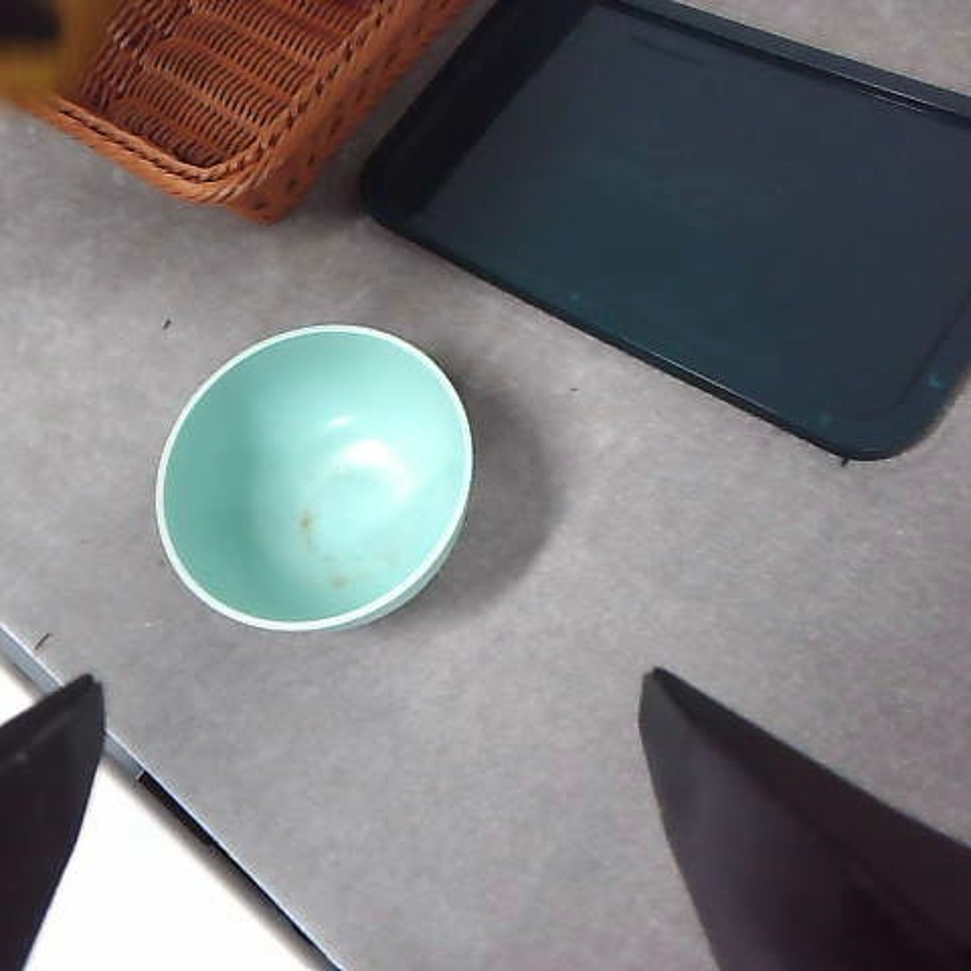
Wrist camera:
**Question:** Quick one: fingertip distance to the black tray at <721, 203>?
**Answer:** Around 33.5 cm

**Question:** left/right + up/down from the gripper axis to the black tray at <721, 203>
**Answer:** Right 14.7 cm, then up 4.2 cm

